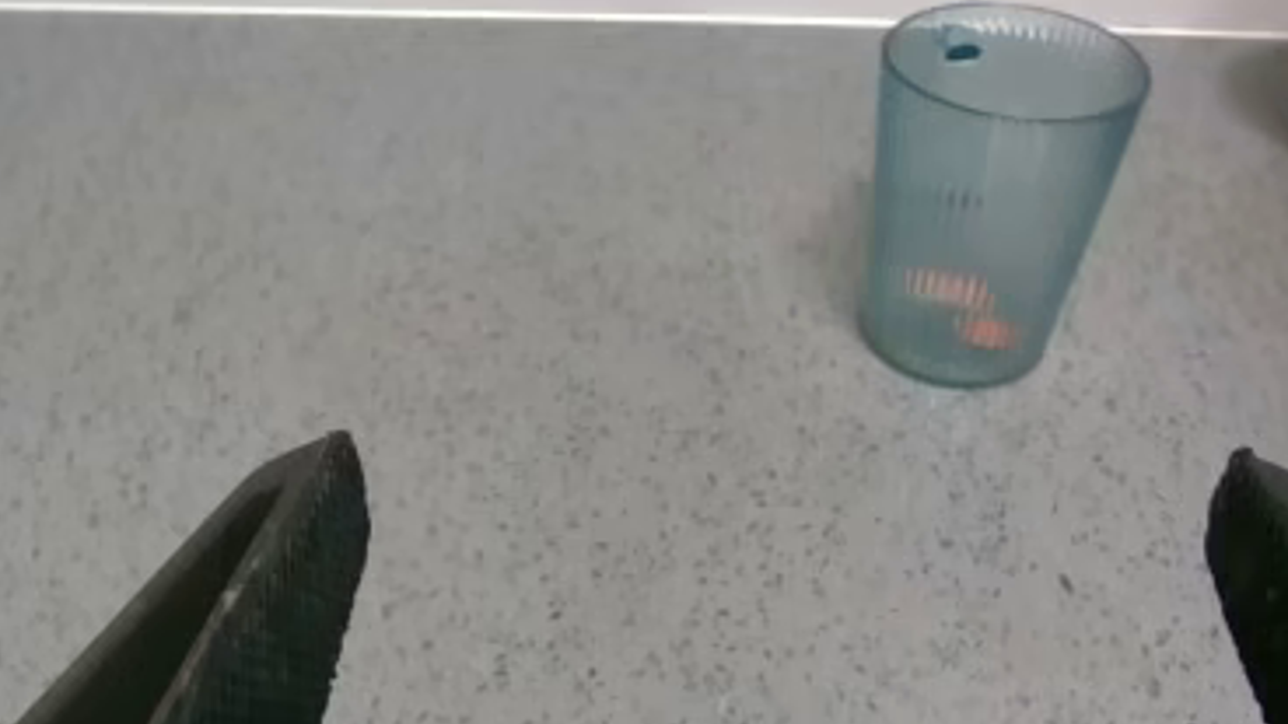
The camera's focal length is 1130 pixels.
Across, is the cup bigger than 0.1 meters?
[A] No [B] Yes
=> A
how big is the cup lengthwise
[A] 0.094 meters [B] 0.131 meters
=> B
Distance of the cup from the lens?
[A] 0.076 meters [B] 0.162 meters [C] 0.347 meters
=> C
